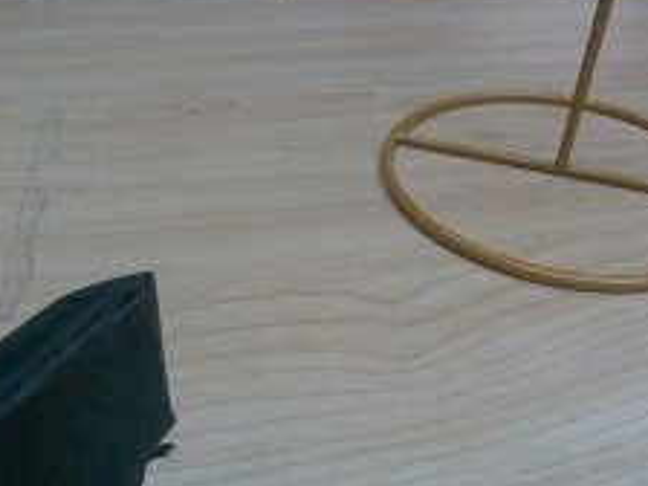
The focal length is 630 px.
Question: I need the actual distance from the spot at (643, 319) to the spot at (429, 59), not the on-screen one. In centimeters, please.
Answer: 23.4 cm

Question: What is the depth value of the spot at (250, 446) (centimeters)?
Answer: 16.5 cm

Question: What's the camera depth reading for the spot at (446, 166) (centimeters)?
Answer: 27.9 cm

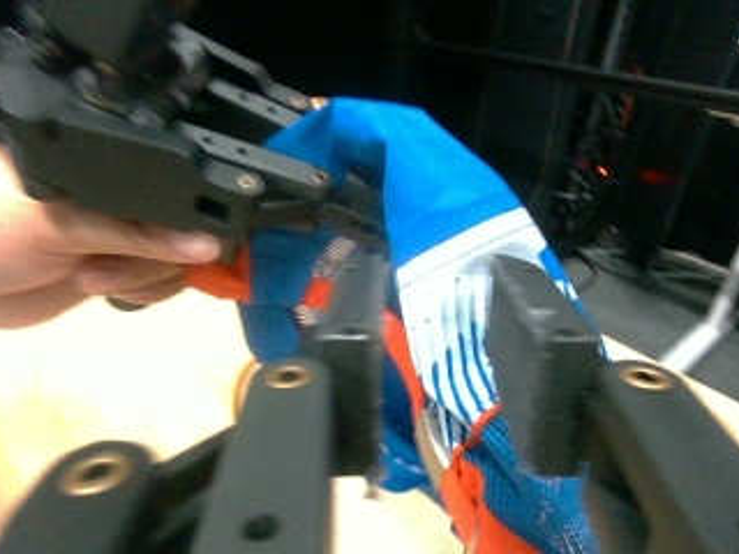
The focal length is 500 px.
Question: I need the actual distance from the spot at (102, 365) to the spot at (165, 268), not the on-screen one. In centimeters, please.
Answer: 36.4 cm

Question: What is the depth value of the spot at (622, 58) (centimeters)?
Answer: 179.9 cm

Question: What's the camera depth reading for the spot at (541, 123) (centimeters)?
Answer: 140.7 cm

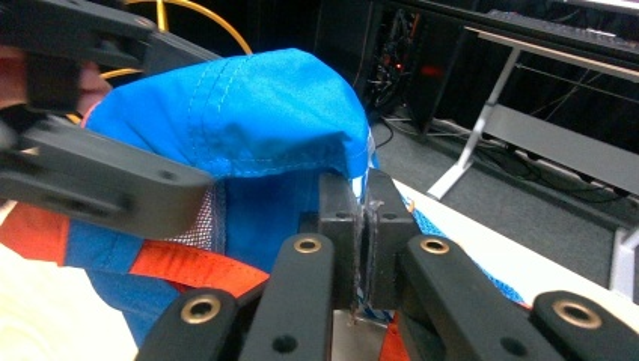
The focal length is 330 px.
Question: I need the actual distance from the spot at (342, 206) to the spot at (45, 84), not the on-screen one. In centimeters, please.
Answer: 12.7 cm

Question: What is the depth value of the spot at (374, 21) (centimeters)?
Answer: 131.5 cm

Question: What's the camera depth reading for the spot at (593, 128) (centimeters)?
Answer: 155.9 cm

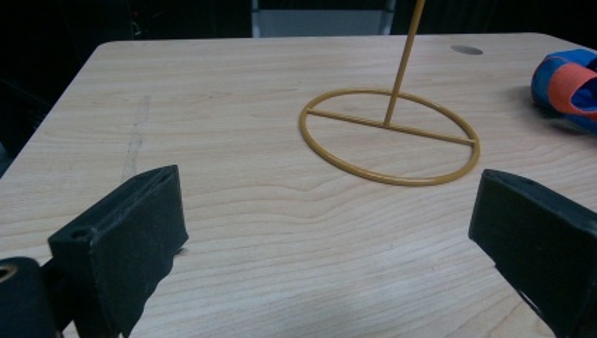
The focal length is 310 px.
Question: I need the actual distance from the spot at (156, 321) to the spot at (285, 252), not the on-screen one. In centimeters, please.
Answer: 7.0 cm

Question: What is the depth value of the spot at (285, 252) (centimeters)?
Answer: 17.3 cm

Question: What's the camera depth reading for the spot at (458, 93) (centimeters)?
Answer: 35.8 cm

